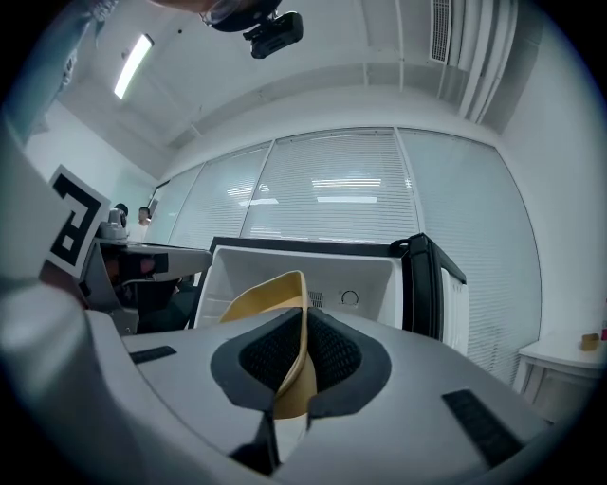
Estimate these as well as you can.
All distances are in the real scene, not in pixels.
[INFO] point (260,233)–point (196,254) distance: 779 mm
[INFO] point (373,209) / point (367,160) distance: 407 mm
[INFO] shallower of point (385,177) and point (196,254): Point (196,254)
[INFO] line length point (220,243) to point (303,330): 290 mm
